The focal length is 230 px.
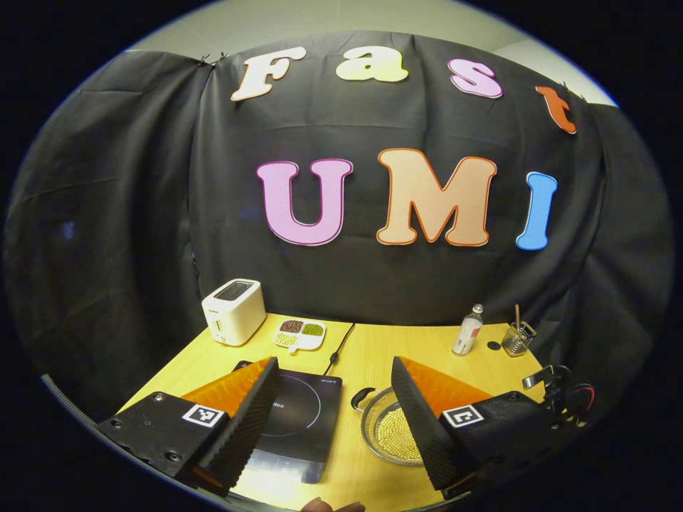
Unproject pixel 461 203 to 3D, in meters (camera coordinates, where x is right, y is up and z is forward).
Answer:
(0.333, 0.166, 0.555)

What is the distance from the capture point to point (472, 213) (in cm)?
55.9

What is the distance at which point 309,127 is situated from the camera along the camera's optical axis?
547 millimetres

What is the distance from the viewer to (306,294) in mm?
724

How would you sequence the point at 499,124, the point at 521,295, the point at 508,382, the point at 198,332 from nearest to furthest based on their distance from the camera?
the point at 508,382
the point at 499,124
the point at 521,295
the point at 198,332

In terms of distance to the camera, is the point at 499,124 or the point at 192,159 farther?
the point at 192,159

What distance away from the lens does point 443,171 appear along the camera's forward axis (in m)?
0.54

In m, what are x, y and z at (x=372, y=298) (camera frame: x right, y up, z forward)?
(0.098, -0.150, 0.697)

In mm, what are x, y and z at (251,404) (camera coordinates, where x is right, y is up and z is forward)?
(-43, -82, 81)

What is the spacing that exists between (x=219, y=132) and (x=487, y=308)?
1.15 meters

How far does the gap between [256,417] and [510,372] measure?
68.3 cm

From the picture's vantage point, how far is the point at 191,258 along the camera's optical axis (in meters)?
0.74

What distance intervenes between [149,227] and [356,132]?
75.7 centimetres

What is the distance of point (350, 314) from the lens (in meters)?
0.73

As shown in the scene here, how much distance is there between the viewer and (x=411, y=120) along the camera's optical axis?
19.72 inches

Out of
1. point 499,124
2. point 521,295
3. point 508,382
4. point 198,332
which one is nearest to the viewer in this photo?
point 508,382

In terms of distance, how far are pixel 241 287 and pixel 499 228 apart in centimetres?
82.1

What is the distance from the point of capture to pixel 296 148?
57.4cm

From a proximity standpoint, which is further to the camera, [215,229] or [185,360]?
[215,229]

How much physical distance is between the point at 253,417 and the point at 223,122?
2.818 feet

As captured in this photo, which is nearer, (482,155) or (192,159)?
(482,155)

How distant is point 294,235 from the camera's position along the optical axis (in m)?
0.66

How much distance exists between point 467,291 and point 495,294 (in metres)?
0.12
